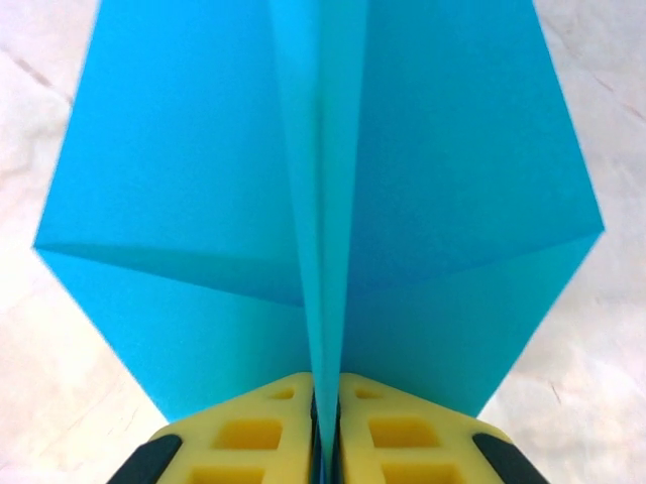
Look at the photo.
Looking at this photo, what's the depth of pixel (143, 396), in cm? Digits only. 11.5
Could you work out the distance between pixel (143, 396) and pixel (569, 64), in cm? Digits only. 13.6
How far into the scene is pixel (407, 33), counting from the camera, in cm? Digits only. 8.3
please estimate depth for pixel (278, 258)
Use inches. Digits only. 3.5
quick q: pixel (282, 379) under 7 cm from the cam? No.
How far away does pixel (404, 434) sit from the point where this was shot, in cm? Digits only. 7.1
